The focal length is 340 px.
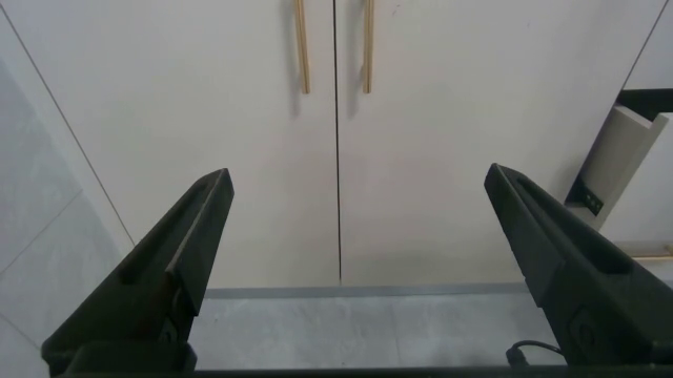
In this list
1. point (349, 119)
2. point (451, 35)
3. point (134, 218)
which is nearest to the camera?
point (451, 35)

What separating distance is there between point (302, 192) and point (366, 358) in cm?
39.0

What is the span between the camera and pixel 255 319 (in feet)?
2.475

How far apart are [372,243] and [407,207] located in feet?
0.308

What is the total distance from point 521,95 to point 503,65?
5.1 cm

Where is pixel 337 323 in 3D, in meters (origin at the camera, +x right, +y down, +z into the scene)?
(0.003, 0.286, 0.744)

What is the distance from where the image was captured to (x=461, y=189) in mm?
533

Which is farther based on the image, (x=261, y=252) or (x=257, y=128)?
(x=261, y=252)

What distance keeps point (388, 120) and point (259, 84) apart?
171 millimetres

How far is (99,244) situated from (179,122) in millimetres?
296

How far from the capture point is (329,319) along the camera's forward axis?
75.0 cm

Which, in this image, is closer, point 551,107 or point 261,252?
point 551,107

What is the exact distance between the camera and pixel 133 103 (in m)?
0.438

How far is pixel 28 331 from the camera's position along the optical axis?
0.465m

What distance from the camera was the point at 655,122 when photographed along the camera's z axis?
1.543 feet

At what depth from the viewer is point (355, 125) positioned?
1.510ft

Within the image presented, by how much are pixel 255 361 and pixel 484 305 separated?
20.00 inches

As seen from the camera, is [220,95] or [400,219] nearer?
[220,95]

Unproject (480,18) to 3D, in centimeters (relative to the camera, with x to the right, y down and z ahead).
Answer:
(16.1, -19.3, 38.3)

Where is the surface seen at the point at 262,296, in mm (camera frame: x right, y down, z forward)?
(-167, 239, 786)

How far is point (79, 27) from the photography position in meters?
0.383

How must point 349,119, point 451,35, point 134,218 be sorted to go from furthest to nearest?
point 134,218 > point 349,119 > point 451,35

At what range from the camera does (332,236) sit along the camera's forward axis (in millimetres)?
587
